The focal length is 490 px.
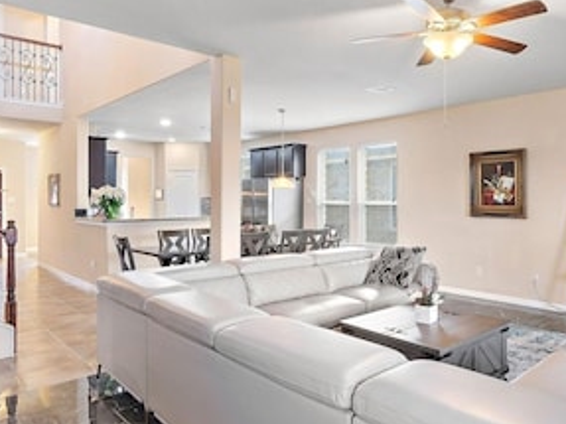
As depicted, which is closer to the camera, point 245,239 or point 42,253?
point 245,239

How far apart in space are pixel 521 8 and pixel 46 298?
6.23m

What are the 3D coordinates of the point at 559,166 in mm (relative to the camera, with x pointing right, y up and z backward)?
(3132, 514, -5037)

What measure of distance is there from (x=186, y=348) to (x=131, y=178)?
382 inches

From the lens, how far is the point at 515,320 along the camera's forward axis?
189 inches

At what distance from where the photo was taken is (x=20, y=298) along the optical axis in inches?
262

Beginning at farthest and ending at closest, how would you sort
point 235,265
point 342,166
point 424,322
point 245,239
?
point 342,166 > point 245,239 > point 235,265 > point 424,322

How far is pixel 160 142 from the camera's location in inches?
445

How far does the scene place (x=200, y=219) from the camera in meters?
7.22

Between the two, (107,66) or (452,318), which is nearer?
(452,318)

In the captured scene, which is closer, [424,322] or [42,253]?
[424,322]

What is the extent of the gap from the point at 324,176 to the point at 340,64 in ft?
14.3

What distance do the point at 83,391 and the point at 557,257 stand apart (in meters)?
4.69

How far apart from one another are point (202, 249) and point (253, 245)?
575mm

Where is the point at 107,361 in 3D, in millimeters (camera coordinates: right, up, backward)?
(-1093, -970, -3450)

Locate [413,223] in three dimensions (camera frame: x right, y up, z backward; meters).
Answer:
(1.95, -0.17, -6.92)

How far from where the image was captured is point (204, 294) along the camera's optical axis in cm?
271

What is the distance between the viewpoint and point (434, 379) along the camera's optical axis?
140cm

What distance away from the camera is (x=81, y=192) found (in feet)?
24.8

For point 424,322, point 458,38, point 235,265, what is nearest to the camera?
point 458,38

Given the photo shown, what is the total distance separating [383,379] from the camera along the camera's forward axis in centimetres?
145

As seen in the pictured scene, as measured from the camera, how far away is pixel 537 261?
526cm

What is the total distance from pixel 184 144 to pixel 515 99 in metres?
7.73
